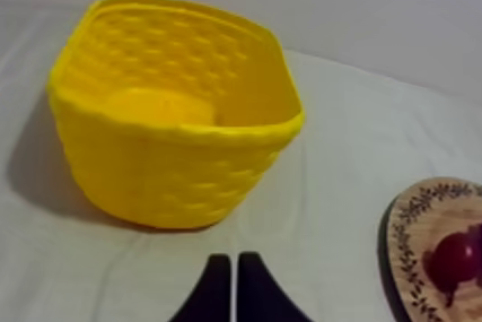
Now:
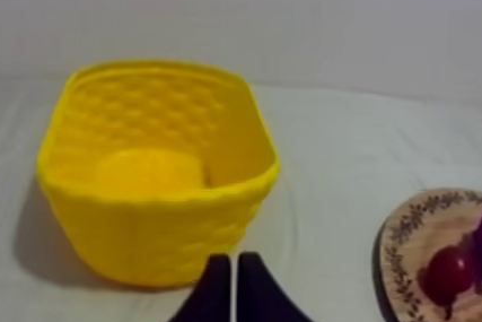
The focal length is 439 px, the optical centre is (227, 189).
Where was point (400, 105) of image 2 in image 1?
[417, 92]
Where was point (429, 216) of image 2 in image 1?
[438, 202]
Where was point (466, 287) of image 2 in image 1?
[470, 277]
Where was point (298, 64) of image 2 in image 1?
[322, 34]
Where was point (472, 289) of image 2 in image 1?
[474, 281]
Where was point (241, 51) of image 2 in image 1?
[266, 11]
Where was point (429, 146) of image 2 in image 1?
[442, 136]
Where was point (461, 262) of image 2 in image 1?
[469, 250]
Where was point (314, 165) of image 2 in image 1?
[328, 133]
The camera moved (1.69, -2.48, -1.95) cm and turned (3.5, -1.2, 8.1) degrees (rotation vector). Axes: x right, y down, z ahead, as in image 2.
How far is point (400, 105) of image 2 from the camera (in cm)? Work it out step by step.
In image 1: (417, 92)
Lens distortion: too large to triangulate
Depth by eye ≈ 73.0 cm
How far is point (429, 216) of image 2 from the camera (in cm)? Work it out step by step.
In image 1: (438, 202)
Lens distortion: too large to triangulate
Depth by eye ≈ 47.9 cm
